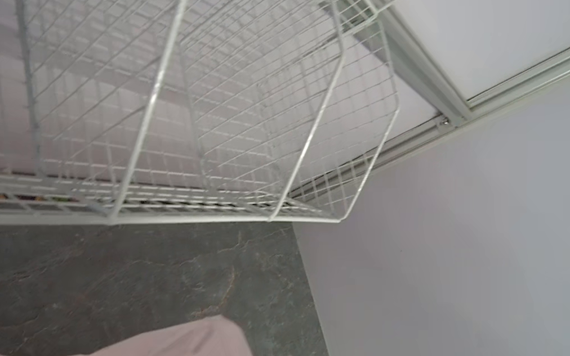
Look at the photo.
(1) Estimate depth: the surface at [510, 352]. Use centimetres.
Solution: Depth: 63.5 centimetres.
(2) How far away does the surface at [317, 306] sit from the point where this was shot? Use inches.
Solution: Roughly 31.5 inches from the viewpoint.
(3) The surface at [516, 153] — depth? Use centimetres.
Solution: The camera is 65.3 centimetres from the surface at [516, 153].
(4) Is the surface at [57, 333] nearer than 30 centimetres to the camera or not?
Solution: No
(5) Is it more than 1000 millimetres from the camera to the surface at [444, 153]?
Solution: No
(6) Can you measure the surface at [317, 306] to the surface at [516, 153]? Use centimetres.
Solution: It comes to 46.2 centimetres.
